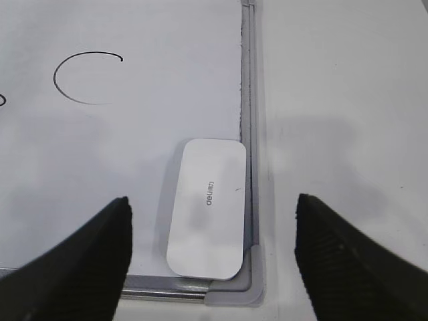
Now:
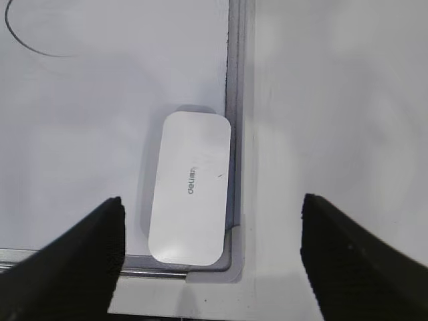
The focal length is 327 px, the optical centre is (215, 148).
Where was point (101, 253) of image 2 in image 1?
on the gripper
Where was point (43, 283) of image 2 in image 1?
on the gripper
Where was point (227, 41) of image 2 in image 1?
[240, 89]
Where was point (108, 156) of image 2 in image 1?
[131, 183]
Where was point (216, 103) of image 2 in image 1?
[232, 135]
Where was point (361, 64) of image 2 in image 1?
[364, 104]
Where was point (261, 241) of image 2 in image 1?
[283, 265]
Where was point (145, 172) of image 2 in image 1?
[165, 197]
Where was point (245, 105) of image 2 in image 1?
[259, 139]
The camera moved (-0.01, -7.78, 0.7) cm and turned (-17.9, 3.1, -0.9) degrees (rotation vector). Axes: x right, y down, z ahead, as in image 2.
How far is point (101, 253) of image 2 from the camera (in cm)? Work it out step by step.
Same point in image 1: it moves with the camera, so can't triangulate
Estimated depth ≈ 9.7 cm
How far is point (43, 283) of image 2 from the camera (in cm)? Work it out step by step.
Same point in image 1: it moves with the camera, so can't triangulate
Estimated depth ≈ 6.9 cm
